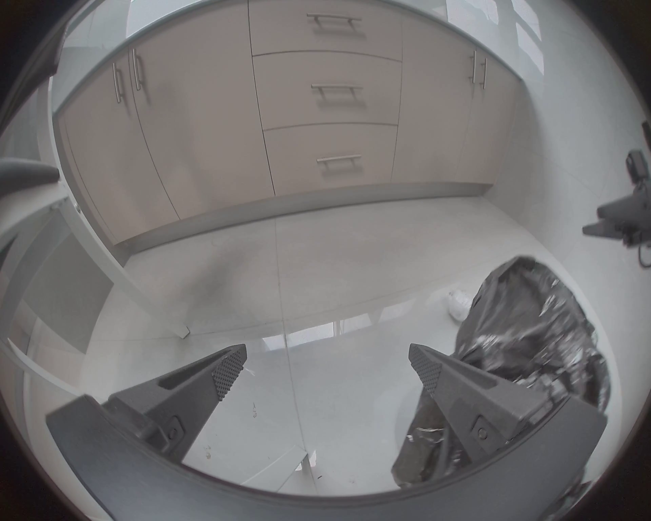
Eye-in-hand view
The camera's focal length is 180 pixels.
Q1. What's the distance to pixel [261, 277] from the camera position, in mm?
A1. 480 mm.

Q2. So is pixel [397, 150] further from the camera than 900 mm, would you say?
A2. No.

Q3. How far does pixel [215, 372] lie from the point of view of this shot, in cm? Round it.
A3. 6 cm.

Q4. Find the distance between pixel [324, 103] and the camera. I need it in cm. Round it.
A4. 41 cm.

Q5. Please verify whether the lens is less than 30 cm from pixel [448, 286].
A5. No.

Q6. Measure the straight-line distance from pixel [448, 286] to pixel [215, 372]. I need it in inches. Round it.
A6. 21 in.

